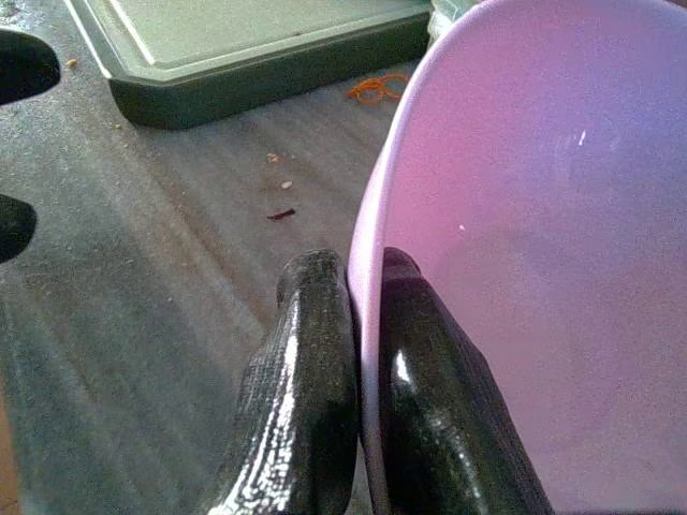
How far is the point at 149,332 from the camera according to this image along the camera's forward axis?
0.145 m

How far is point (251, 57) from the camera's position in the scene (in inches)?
8.21

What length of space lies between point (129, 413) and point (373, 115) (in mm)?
165

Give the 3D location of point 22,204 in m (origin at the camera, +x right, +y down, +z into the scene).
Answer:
(-0.084, -0.013, 0.113)

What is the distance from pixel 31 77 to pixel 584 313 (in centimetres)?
20.2

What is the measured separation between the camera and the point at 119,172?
0.192 m

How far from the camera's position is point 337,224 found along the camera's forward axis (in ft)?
0.568

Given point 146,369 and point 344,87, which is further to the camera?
point 344,87

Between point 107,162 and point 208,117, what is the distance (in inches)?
1.95

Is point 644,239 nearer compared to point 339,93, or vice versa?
point 644,239

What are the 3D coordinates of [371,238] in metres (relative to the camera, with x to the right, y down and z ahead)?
(0.004, -0.002, 0.064)

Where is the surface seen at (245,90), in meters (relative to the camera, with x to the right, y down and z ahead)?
(-0.046, -0.077, 0.204)

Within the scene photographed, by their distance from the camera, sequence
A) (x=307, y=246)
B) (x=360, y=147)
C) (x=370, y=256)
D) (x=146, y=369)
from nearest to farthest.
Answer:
(x=370, y=256)
(x=146, y=369)
(x=307, y=246)
(x=360, y=147)

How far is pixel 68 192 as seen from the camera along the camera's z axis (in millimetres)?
184

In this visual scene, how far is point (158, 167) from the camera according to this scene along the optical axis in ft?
0.633

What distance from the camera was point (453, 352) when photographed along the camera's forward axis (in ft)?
0.204

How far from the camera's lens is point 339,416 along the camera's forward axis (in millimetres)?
58

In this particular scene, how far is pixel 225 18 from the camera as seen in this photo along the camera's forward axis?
23.5 cm

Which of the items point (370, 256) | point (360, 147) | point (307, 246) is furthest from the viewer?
point (360, 147)

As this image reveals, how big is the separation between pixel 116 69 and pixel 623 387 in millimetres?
242

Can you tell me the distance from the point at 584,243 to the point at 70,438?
16.9 cm

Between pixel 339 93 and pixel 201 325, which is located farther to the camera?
pixel 339 93

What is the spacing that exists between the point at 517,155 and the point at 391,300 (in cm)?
8.0
